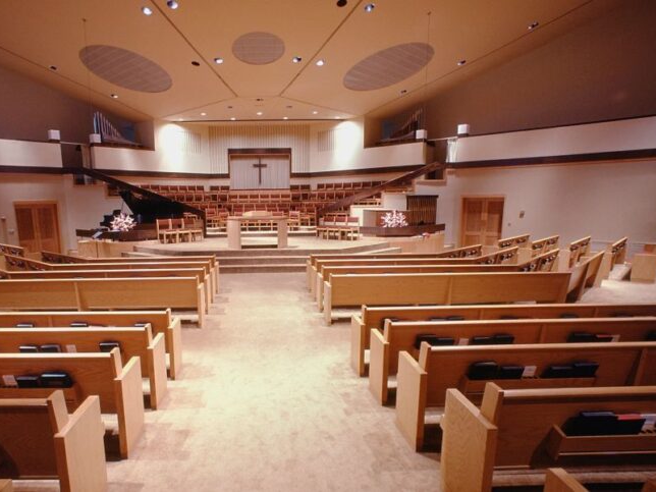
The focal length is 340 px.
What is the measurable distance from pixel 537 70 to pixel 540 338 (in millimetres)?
8330

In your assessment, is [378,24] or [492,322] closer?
[492,322]

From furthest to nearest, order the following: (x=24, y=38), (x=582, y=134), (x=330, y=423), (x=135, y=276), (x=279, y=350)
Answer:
(x=582, y=134), (x=24, y=38), (x=135, y=276), (x=279, y=350), (x=330, y=423)

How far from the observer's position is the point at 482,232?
30.8ft

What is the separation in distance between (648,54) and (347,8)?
575cm

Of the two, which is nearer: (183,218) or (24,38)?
(24,38)

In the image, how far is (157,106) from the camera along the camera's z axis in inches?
353

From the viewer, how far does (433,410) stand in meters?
2.24

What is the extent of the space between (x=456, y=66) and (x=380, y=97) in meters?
2.07

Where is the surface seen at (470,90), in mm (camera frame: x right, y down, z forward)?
(3703, -4255, 9918)

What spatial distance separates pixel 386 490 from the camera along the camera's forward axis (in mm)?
1562

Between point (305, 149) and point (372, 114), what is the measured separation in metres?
2.77

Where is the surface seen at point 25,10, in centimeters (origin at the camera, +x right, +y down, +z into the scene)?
(-471, -366, 451)

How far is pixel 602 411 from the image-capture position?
1412 millimetres

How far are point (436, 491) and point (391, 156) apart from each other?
10.2 meters

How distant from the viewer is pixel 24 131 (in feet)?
24.1

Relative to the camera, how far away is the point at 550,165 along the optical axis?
8096 millimetres

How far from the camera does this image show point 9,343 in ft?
5.79

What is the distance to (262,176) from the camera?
12.8 metres

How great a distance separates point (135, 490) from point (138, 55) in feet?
24.7

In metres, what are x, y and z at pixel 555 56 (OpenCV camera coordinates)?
(4.77, -4.11, 8.18)

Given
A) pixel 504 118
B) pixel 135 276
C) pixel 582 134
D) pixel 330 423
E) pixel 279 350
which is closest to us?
pixel 330 423

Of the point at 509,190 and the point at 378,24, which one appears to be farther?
the point at 509,190
